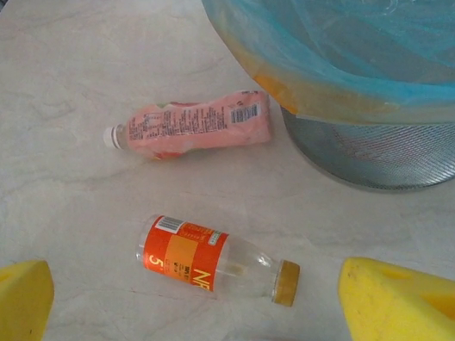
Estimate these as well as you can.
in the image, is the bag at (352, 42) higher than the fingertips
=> Yes
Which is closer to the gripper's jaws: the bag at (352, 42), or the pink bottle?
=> The bag
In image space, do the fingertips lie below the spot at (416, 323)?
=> No
